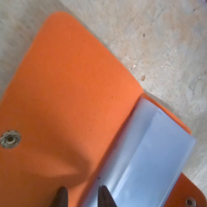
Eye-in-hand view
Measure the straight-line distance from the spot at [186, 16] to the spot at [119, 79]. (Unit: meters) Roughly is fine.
Approximately 0.07m.
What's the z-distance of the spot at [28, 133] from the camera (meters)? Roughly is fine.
Depth: 0.07m.
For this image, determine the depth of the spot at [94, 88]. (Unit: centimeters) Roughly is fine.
Estimated at 9cm.
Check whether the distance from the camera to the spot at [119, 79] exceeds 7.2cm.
yes
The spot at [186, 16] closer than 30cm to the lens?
yes
